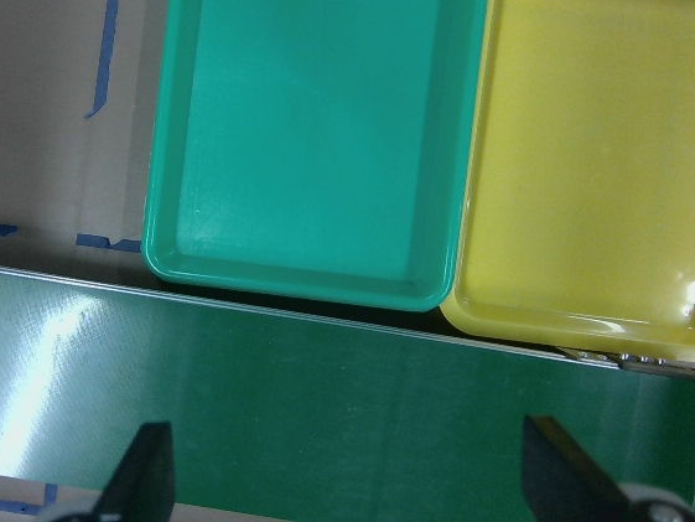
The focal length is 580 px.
How far to the left or right of where the gripper is pointing is the belt at (51,342)?
[A] left 19.5 cm [B] right 19.5 cm
A
Distance the end effector must still advance to draw level with the belt at (51,342)?
[A] 17.1 cm [B] 25.5 cm
B
